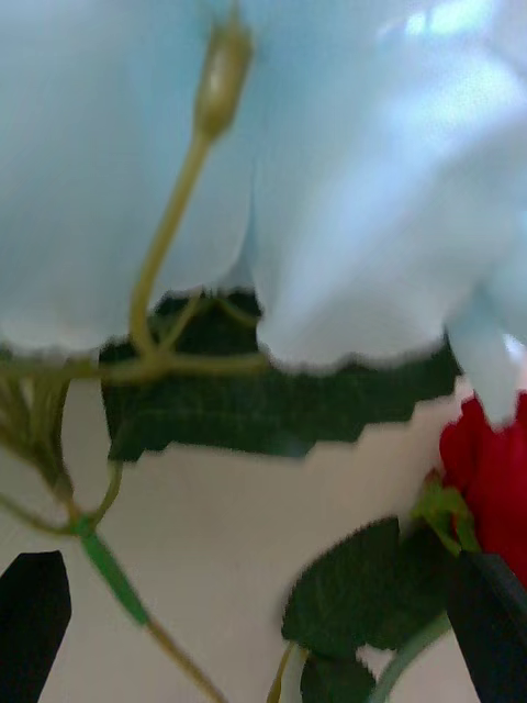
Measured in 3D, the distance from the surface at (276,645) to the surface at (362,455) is 7.8 cm.
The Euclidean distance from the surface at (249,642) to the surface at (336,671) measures 3.8 cm.
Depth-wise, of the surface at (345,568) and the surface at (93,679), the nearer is the surface at (93,679).
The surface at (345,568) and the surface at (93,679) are 8.9 cm apart.
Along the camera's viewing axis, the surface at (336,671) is 16.2 cm out.
